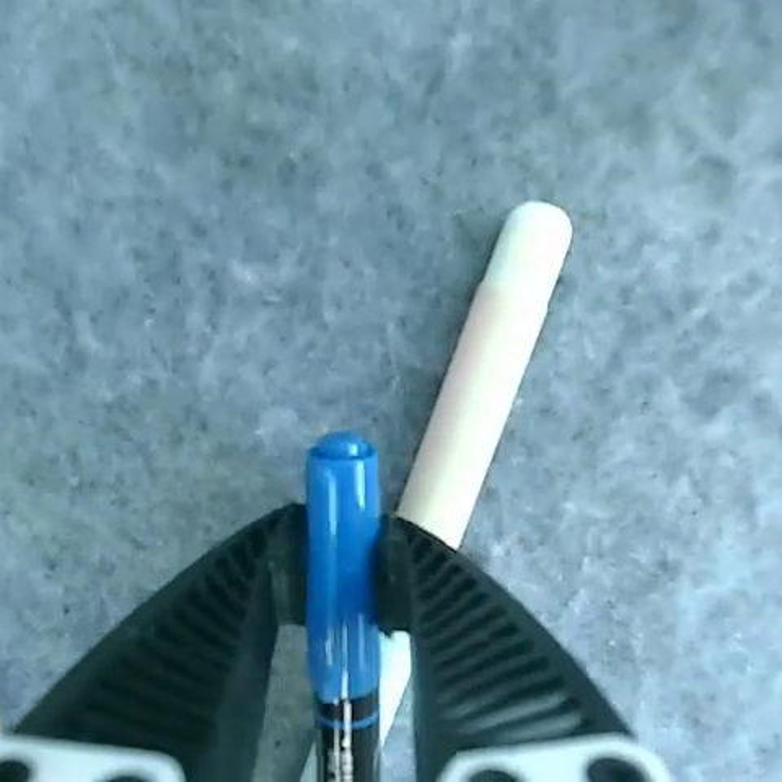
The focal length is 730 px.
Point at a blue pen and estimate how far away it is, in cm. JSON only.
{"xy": [341, 489], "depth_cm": 11.4}
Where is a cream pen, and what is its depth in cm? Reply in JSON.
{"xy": [483, 383], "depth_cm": 12.5}
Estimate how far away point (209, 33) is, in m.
0.12
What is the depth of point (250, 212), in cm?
12.6
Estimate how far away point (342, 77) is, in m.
0.12
